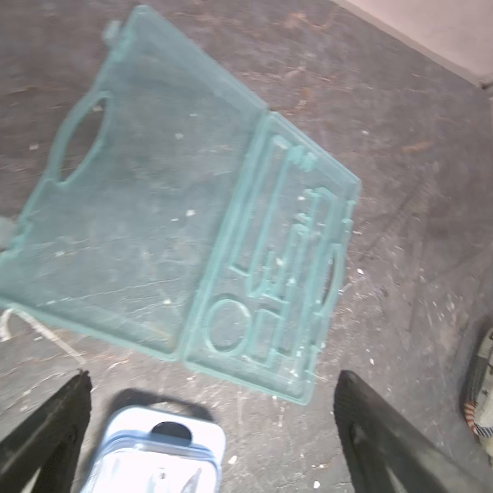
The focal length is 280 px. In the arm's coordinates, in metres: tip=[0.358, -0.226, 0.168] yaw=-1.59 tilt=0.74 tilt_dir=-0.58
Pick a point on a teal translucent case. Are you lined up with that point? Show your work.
Teal translucent case: at (180, 252)
Where the gripper would land if lowered vertically: (134, 325)
Error right in the image ≈ 0.039 m
Error up in the image ≈ 0.059 m
Image right, in the arm's axes = (cos(yaw), sin(yaw)) = (cos(-1.59), sin(-1.59)) = (-0.019, -1.000)
Image up, in the arm's axes = (-sin(yaw), cos(yaw)) = (1.000, -0.019)
Move = error right × image right + error up × image up = 0.039 × (-0.019, -1.000) + 0.059 × (1.000, -0.019) = (0.058, -0.040) m
New position = tip + move = (0.358, -0.226) + (0.058, -0.040) = (0.416, -0.266) m
Length of the move = √(0.058² + (-0.040)²) = 0.070 m
Lined up (within 0.02 m)? 0.070 ≥ 0.02, so no
